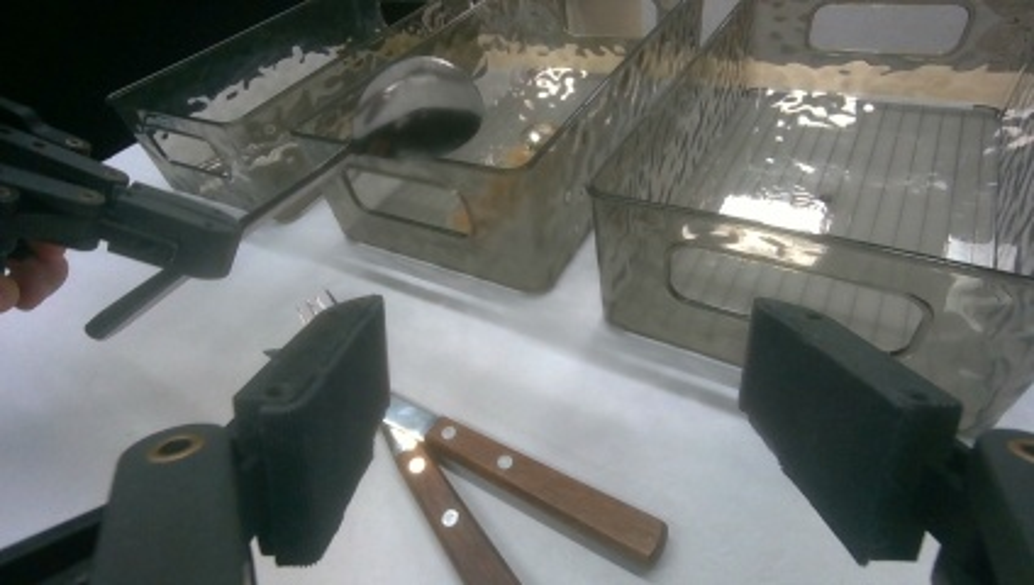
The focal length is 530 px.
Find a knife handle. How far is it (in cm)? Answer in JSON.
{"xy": [593, 513], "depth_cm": 18.1}
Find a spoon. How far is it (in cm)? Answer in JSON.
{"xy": [418, 115], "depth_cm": 25.0}
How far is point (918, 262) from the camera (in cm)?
15.3
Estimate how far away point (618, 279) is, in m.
0.227
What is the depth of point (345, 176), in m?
0.290
